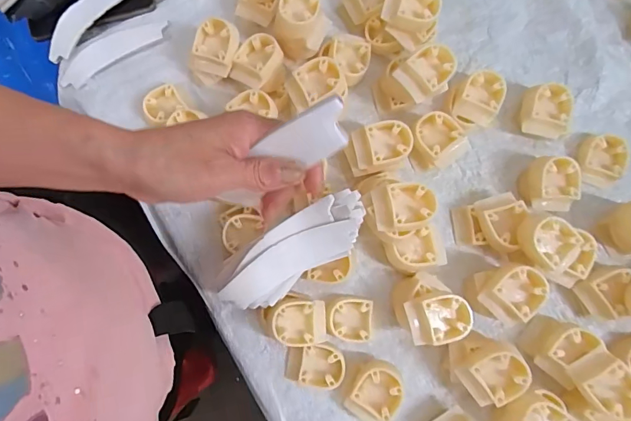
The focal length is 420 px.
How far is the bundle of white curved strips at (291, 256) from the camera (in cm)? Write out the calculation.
Edge pixels: (220, 299), (362, 203)
Physical span ≈ 17.4 cm
Span in the image = √((362 − 220)² + (299 − 203)²) = 171 px
Depth = focal length × physical span ÷ span in the image = 420 × 17.4 ÷ 171 = 42.7 cm
